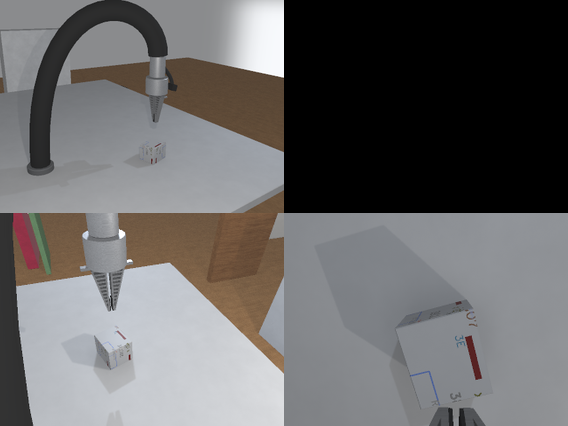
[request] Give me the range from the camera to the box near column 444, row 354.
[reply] 20.2cm, roughly.
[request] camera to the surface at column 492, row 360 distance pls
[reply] The depth is 26.5cm.
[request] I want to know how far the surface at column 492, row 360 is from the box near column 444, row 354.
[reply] Somewhere around 8.8cm.
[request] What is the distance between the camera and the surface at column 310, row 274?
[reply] The camera is 26.3cm from the surface at column 310, row 274.
